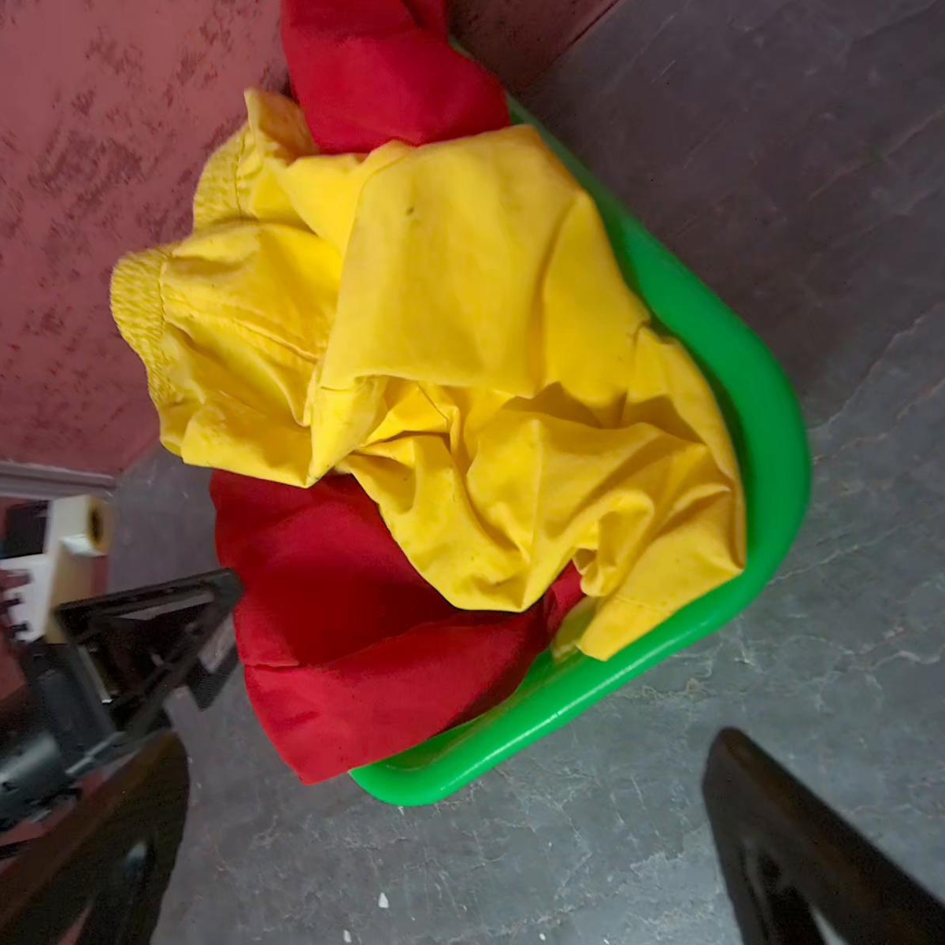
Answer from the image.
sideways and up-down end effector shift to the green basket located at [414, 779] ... left by 0.4 inches; down by 5.4 inches
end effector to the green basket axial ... 3.5 inches
